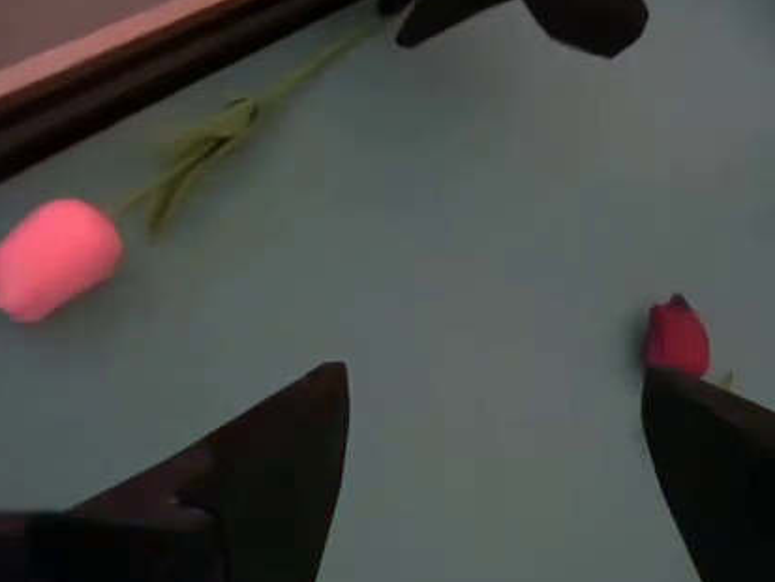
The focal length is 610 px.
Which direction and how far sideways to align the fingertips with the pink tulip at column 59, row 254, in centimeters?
15.0 cm to the left, roughly.

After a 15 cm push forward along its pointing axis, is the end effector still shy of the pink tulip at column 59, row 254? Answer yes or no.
no

